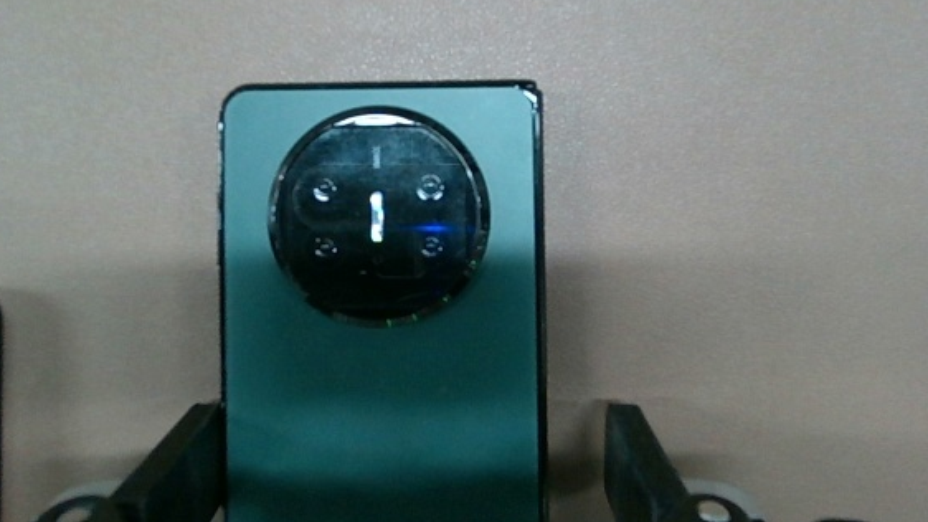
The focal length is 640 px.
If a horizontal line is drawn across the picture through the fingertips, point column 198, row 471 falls below it.
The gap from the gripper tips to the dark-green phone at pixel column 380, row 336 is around 4.7 centimeters.
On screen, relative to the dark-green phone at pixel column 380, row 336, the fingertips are lower.
